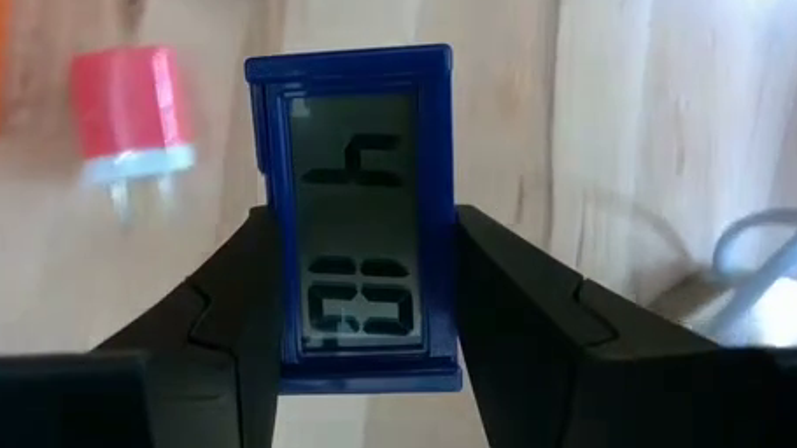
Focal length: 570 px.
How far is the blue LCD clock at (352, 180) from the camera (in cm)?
10.5
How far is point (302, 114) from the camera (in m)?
0.103
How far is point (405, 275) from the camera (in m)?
0.104
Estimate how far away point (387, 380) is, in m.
0.105
